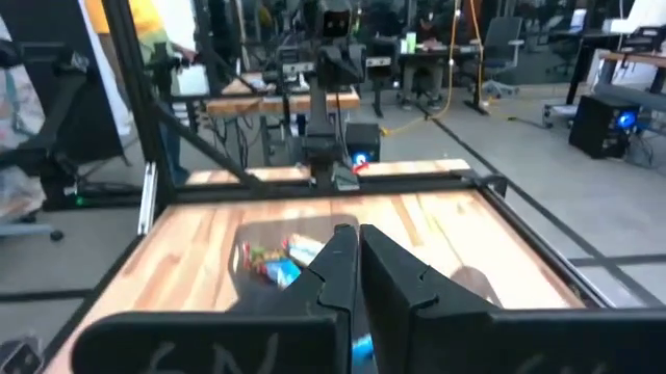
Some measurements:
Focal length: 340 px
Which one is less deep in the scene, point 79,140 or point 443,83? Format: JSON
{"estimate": "point 79,140"}
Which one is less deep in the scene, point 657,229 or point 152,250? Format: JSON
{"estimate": "point 152,250"}
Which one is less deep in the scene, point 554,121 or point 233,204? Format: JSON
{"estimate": "point 233,204"}
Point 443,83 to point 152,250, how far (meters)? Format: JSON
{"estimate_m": 5.30}
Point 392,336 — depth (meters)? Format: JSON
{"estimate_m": 0.07}
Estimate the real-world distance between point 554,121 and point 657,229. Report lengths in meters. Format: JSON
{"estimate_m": 2.35}
